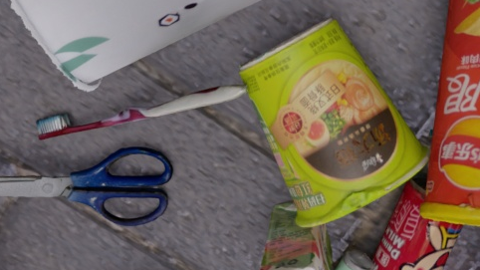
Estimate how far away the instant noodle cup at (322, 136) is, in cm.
65.9
